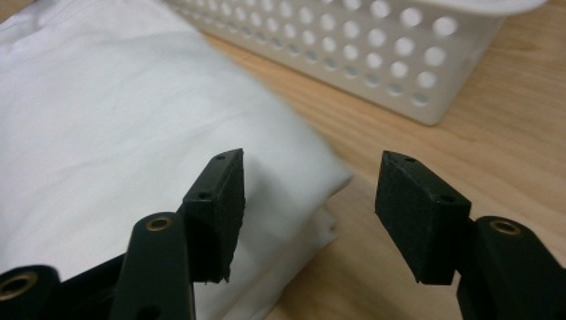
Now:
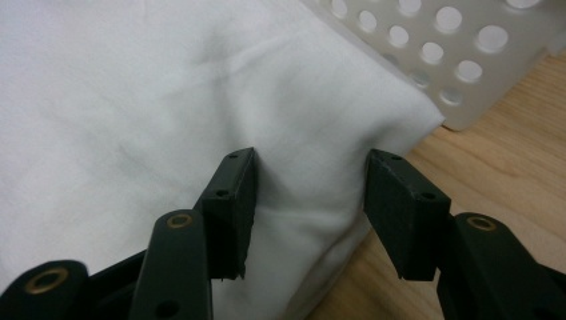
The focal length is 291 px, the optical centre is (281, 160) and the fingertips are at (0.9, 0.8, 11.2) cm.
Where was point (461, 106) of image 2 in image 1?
[428, 105]
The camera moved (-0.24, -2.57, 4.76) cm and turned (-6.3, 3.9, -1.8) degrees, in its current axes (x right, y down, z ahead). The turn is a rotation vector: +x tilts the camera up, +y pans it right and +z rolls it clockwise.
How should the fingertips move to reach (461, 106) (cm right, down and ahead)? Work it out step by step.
Match in image 1: (428, 105)
Lens distortion: small
With the camera's turn undone = (428, 105) rotated by (6.3, -3.9, 1.8) degrees = (409, 78)
Shift in x = 409 - 461 = -52 px
Pixels from centre = 409 - 281 = 128 px
Depth = (focal length * move right - pixels from centre * move ahead) / shift = (291 * (-0.24) - 128 * 4.76) / (-52) = (-69.84 - 609.28) / (-52) = -679.12 / (-52) = 13.1 cm
Right of the camera = (x - centre x) * depth / focal length = (461 - 281) * 13.1 / 291 = 8.1 cm
Down from the camera = (y - centre y) * depth / focal length = (106 - 160) * 13.1 / 291 = -2.4 cm
From the fingertips = (right, down, depth) - fingertips = (8.1, -2.4, 13.1) - (0.9, 0.8, 11.2) = (7.2, -3.2, 1.9) cm
Would the fingertips close on that exact spot? no
